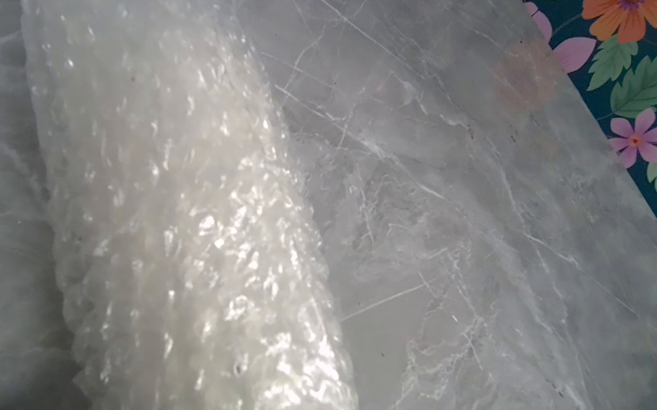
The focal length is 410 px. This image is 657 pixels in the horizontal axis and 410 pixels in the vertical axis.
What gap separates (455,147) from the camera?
301mm

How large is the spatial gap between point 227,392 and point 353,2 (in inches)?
10.68

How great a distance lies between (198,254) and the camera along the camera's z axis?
0.315 feet

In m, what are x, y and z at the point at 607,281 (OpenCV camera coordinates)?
(0.212, 0.058, 0.351)

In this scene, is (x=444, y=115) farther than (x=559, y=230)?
No

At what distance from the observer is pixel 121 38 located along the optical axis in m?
0.115

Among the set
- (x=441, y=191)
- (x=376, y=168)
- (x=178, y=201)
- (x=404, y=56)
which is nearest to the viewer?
(x=178, y=201)

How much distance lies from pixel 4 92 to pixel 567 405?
31.5 centimetres

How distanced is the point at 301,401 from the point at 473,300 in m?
0.173

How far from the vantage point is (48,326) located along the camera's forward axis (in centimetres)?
11.2

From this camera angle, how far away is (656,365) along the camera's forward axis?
34.1cm

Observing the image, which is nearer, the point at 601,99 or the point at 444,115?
the point at 444,115

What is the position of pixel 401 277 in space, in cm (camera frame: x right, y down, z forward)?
(3.5, 3.6, 21.5)

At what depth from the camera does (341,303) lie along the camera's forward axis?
0.185m

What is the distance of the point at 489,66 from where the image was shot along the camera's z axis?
389mm

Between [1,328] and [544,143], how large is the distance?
1.329 ft

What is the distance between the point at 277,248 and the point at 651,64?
0.576 meters

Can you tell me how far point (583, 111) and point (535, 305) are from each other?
274mm

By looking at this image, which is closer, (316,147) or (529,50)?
(316,147)

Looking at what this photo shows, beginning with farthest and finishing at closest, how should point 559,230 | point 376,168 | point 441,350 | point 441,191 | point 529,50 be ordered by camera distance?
1. point 529,50
2. point 559,230
3. point 441,191
4. point 376,168
5. point 441,350

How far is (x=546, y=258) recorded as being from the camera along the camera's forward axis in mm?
310

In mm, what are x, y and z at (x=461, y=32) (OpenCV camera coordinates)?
(107, -134, 384)

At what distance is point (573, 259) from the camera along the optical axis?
333mm
